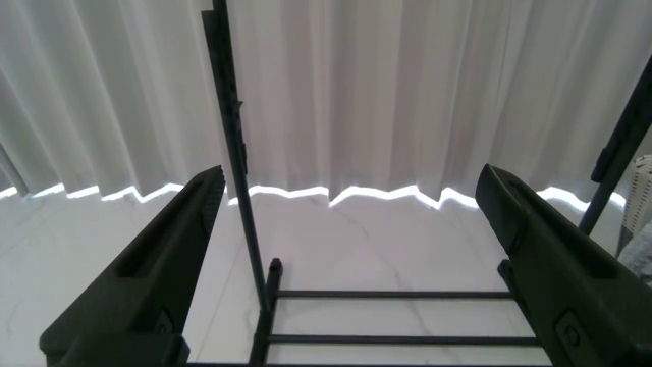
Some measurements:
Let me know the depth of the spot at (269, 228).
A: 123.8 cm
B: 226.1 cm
A
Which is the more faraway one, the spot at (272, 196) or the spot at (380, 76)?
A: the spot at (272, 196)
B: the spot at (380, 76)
A
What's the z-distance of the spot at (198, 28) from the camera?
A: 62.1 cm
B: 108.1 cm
B
